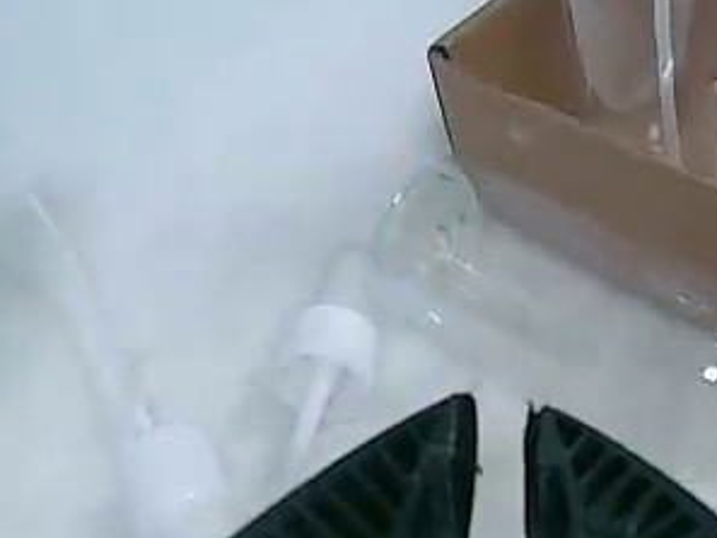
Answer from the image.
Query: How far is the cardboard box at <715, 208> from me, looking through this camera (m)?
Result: 0.21 meters
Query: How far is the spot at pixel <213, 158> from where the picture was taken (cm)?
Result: 34 centimeters
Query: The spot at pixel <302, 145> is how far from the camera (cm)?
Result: 33 centimeters
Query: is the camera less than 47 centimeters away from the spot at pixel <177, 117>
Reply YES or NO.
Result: YES
